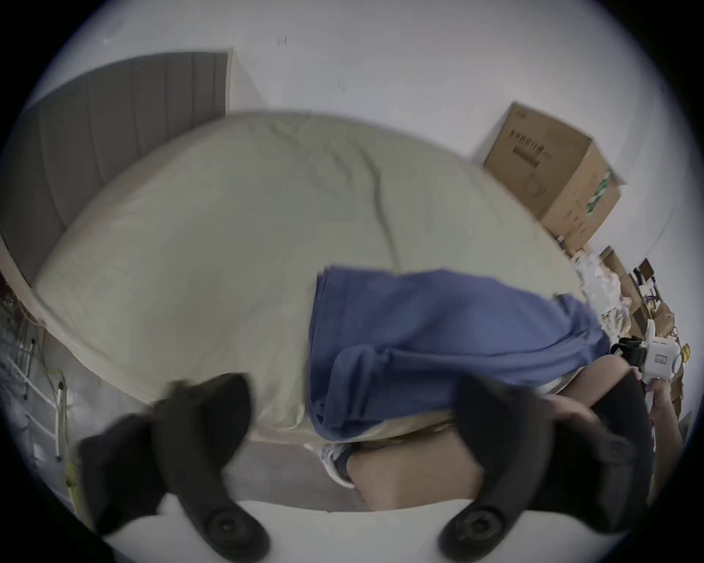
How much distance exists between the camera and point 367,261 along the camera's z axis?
0.24 metres

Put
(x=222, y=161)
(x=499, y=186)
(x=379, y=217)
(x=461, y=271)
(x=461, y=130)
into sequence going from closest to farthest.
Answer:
(x=461, y=271)
(x=379, y=217)
(x=222, y=161)
(x=499, y=186)
(x=461, y=130)

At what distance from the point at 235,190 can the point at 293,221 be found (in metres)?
0.13

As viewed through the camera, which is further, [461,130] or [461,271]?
[461,130]

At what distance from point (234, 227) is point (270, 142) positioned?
14.57 inches

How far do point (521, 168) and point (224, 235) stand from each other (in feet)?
4.14

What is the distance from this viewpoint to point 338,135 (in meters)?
0.58

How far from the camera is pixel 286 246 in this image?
23.2 centimetres

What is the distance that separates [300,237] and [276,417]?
0.19 meters

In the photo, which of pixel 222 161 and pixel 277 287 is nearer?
pixel 277 287

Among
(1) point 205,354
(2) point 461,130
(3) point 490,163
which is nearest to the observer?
(1) point 205,354

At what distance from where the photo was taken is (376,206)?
324 mm

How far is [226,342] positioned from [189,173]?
0.39 metres

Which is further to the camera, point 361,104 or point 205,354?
point 361,104

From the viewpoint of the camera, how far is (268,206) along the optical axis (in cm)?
27.1

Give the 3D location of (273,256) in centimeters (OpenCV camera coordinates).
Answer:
(-8.7, -2.8, 21.9)

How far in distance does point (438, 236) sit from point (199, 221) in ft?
1.18

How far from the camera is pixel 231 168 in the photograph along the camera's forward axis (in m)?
0.33

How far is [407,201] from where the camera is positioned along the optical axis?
1.185 ft

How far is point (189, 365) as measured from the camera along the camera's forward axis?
0.430ft

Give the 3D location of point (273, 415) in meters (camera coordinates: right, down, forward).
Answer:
(-0.059, 0.099, 0.128)

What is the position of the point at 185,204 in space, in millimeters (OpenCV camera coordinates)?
(-262, -123, 245)

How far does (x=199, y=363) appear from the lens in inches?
5.30
